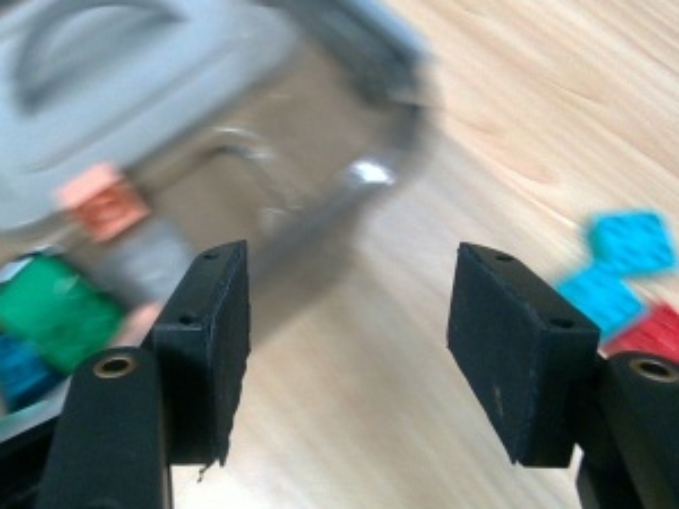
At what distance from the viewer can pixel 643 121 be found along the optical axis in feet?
0.996

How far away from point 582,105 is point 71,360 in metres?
0.318

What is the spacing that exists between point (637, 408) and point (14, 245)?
0.315 metres

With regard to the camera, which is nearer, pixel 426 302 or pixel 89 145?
pixel 426 302

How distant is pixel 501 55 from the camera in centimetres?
32.4

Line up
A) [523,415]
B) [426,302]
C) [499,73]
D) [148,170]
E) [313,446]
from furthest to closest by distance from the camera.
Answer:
1. [499,73]
2. [148,170]
3. [426,302]
4. [313,446]
5. [523,415]

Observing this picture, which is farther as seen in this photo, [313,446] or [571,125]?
[571,125]

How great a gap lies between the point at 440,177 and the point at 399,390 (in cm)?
12.4

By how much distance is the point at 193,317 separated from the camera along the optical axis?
0.074m

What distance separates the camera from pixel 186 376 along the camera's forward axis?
72mm

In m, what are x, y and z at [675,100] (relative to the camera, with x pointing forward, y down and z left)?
(0.309, -0.092, -0.200)

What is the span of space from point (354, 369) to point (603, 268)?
0.432 feet

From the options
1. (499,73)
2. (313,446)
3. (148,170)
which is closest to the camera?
(313,446)

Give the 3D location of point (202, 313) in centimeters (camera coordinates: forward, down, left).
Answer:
(7.4, 0.9, 2.1)

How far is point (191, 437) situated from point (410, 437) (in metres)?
0.185

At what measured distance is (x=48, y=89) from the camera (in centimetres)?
31.2

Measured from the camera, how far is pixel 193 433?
0.241ft

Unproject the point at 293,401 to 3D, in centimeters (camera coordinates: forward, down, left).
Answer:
(24.5, 7.4, 2.4)

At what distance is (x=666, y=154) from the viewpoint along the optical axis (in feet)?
0.969

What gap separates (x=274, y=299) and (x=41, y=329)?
0.113 meters

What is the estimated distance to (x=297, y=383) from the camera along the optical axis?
0.248 meters

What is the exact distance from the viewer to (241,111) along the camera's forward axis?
30.9cm

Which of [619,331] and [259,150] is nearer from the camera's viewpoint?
[619,331]
